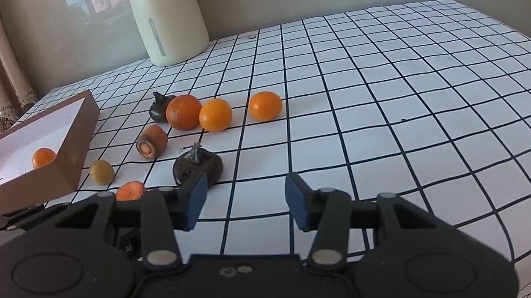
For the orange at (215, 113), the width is 34 mm.
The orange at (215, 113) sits 287 mm from the camera.
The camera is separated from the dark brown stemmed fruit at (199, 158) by 228 mm.
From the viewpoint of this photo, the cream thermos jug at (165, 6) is 483 mm away.
